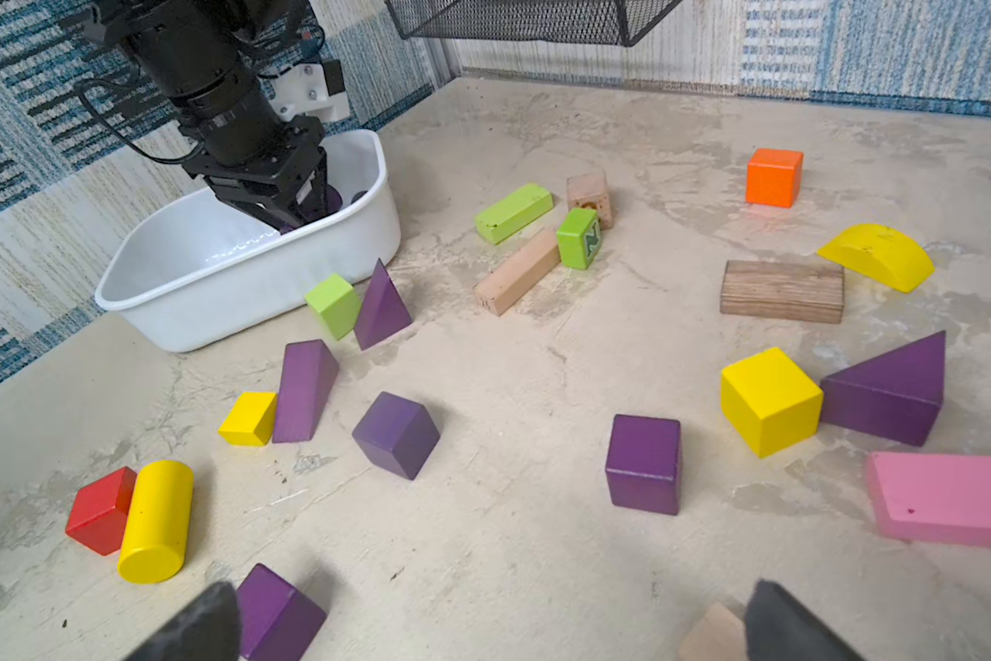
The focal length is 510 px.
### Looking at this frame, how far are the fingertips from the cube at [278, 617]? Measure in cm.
Around 17 cm to the cube at [278, 617].

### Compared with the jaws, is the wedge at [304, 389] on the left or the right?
Confirmed: left.

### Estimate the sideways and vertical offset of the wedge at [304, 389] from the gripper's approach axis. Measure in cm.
The sideways and vertical offset from the gripper's axis to the wedge at [304, 389] is 13 cm left and 10 cm down.

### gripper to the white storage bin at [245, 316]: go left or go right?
It's left for the white storage bin at [245, 316].

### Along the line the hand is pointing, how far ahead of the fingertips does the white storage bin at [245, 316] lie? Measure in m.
About 0.31 m along the axis.

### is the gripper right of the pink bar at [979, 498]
No

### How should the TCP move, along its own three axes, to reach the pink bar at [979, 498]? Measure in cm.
You'd move 18 cm right, 5 cm down and 8 cm forward.

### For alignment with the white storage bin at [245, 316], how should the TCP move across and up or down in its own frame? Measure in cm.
It's 20 cm left and 9 cm down.

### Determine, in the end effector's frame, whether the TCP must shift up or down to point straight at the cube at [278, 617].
In the end effector's frame, pointing straight at the cube at [278, 617] requires the gripper to move down.

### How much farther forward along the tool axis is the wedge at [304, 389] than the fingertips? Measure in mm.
221 mm forward.

